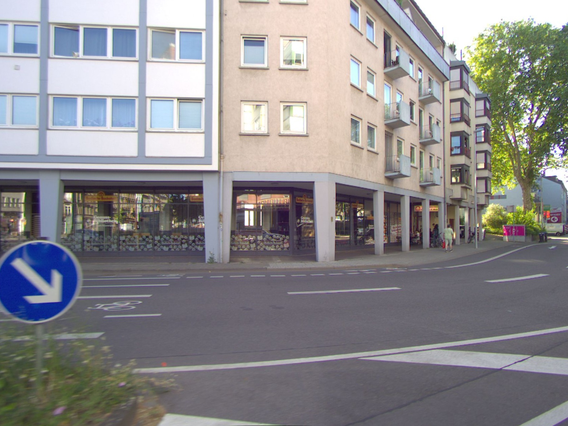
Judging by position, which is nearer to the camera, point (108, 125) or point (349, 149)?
point (108, 125)

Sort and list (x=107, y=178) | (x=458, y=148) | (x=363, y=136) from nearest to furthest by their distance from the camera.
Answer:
(x=107, y=178)
(x=363, y=136)
(x=458, y=148)

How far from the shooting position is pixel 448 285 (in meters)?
7.93

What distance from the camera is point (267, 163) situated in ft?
49.2

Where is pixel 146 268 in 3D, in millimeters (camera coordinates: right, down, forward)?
(-4754, 1844, 11932)

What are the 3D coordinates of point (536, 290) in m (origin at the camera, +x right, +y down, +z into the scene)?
(5.31, 1.56, 7.50)

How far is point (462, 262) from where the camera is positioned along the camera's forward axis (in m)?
13.5

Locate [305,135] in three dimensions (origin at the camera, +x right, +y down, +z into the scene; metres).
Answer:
(0.93, -3.22, 15.22)

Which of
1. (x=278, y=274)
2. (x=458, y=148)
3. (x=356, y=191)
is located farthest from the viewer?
(x=458, y=148)

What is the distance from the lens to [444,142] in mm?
28849

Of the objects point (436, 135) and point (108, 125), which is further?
point (436, 135)

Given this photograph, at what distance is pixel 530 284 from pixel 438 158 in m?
21.5

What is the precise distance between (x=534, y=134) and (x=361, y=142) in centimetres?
3535

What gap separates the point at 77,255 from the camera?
49.2 ft

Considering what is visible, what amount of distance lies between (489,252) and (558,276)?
947 cm

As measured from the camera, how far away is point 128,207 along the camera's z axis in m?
23.5

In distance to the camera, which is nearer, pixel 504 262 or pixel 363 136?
pixel 504 262

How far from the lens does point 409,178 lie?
2291 centimetres

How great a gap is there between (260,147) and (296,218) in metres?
8.55

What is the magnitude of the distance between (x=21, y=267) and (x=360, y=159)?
49.2ft

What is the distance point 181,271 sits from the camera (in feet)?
35.6

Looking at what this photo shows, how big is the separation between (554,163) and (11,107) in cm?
6996

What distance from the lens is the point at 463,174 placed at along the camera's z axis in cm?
3020
